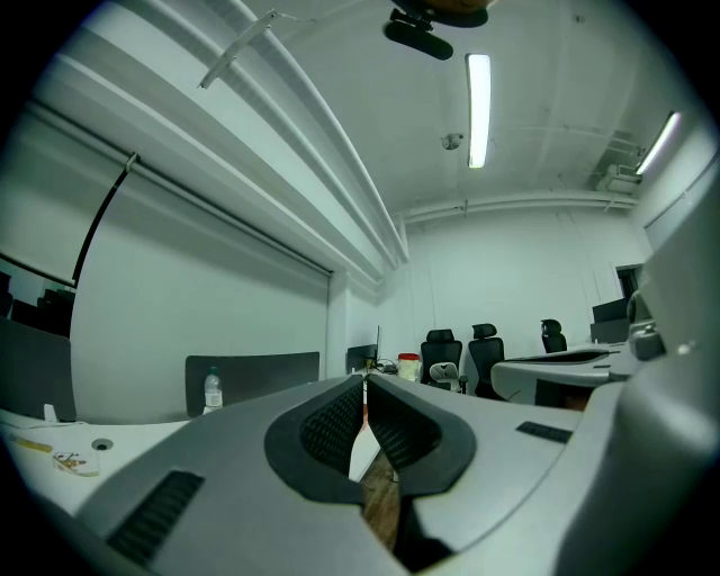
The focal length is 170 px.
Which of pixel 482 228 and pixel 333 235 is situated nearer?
pixel 333 235

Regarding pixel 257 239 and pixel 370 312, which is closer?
pixel 257 239

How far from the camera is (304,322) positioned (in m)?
1.41

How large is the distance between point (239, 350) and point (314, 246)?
0.93 m

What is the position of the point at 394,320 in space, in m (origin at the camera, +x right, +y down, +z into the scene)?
(0.496, 0.429, 2.478)

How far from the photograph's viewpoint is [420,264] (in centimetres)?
254.3

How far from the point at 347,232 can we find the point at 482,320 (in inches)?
79.32

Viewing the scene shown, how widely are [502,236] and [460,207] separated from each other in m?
0.77

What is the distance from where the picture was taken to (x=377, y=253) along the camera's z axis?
8.226ft

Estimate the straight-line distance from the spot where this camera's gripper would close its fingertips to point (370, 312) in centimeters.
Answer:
223.7

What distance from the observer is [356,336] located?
185.2 centimetres

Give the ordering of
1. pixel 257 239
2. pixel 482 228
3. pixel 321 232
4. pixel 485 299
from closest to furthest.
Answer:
1. pixel 257 239
2. pixel 321 232
3. pixel 485 299
4. pixel 482 228

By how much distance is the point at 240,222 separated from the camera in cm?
91.6

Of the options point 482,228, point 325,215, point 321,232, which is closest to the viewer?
point 325,215

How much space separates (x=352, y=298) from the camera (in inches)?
74.24

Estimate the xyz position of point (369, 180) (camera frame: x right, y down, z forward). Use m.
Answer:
(0.055, -0.709, 0.973)

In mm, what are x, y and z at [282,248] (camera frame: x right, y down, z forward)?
(-611, -340, 1244)

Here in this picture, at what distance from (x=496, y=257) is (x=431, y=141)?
1774 millimetres

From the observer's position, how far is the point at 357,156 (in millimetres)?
813

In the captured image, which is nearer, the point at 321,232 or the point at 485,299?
the point at 321,232

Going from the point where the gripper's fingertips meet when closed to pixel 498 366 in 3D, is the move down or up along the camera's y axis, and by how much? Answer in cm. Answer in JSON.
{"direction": "down", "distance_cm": 1.9}

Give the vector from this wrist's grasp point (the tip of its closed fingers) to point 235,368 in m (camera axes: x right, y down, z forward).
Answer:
(-0.547, 0.280, 0.489)

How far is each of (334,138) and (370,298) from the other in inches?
76.20

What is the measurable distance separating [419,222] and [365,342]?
7.154ft

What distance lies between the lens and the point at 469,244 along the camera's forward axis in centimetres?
224.7

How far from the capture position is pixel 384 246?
1.80m

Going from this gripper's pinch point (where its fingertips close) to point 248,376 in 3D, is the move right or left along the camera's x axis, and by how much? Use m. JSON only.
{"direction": "left", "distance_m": 0.521}
